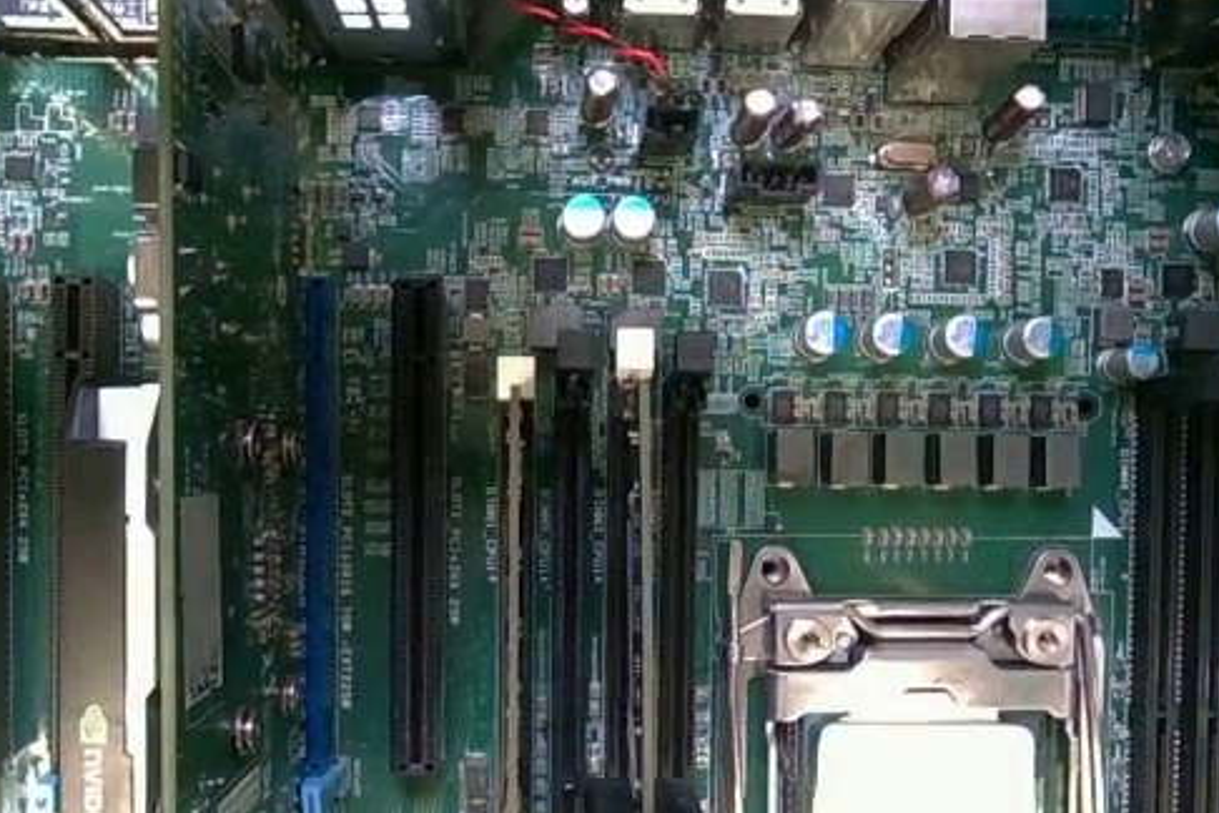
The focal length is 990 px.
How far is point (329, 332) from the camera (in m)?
0.182
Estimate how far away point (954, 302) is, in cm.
19.1
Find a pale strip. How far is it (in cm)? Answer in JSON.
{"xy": [512, 626], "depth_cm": 16.0}
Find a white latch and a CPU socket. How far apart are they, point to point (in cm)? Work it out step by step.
White latch: at (635, 347), depth: about 17.0 cm
CPU socket: at (924, 726), depth: about 18.5 cm
Offset in the image plane: about 8.8 cm
Depth offset = 18.5 - 17.0 = 1.5 cm
Total distance = sqrt(offset in the image plane^2 + depth offset^2) = sqrt(8.8^2 + 1.5^2) = 8.9 cm
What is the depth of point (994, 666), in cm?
18.8
